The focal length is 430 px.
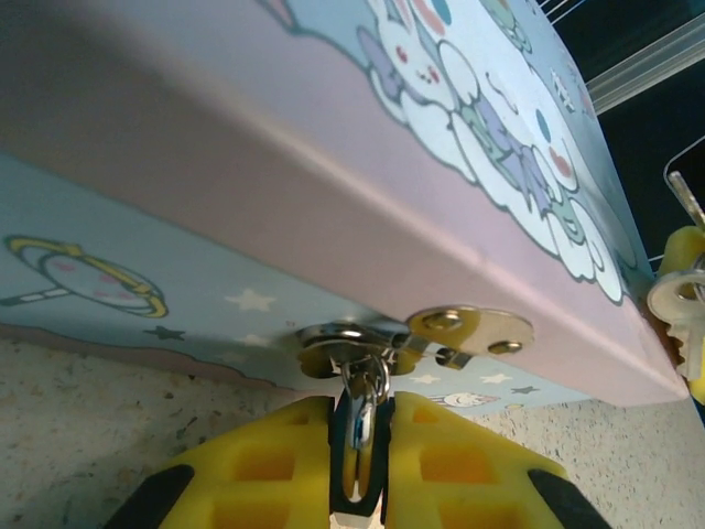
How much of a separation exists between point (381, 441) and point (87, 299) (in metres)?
0.053

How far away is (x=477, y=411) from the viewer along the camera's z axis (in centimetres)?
14.3

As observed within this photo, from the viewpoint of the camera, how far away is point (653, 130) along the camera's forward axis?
1.948 feet

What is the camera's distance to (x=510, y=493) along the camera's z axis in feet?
0.188

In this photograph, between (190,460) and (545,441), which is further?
(545,441)

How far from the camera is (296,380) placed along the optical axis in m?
0.095

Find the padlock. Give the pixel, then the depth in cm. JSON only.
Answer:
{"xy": [364, 380], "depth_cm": 7.5}

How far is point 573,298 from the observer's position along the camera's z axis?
0.063 metres

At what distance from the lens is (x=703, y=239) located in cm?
8.6

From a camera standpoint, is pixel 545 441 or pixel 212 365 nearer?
pixel 212 365

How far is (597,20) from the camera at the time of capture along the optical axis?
0.532 metres

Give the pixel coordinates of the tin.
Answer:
(277, 144)

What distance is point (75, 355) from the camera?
0.080 meters

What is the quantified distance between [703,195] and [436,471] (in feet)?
0.515

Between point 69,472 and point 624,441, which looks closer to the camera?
point 69,472

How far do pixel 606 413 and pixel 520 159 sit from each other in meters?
0.264

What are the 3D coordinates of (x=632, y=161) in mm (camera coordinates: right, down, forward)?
(402, -147, 609)

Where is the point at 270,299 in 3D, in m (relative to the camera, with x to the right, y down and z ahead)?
(-0.012, 0.005, 0.061)
